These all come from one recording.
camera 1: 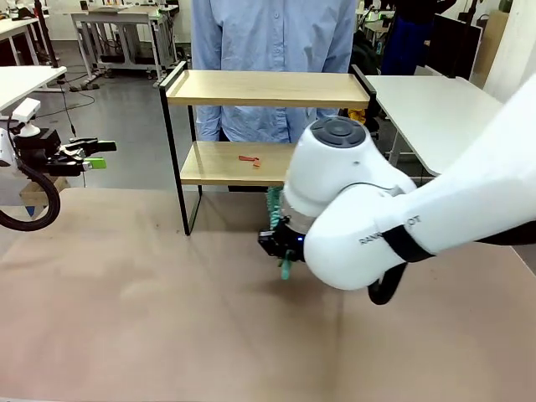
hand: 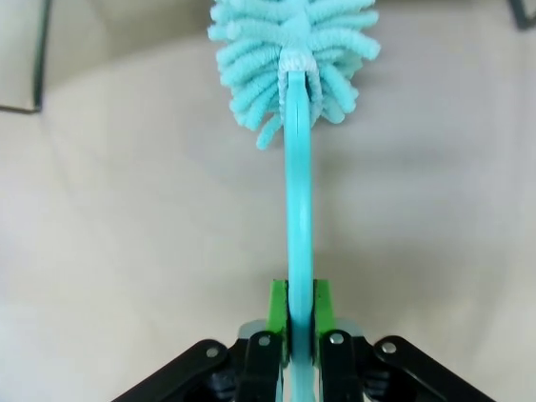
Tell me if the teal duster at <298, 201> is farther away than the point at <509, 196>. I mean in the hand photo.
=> nope
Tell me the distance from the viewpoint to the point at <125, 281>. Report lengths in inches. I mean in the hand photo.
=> 10.0 in, roughly.
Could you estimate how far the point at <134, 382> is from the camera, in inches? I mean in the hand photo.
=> Depth: 10.4 in.
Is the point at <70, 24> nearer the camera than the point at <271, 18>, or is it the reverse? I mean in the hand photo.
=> That would be the point at <271, 18>.
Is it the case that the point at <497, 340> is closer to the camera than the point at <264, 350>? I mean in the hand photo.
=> nope
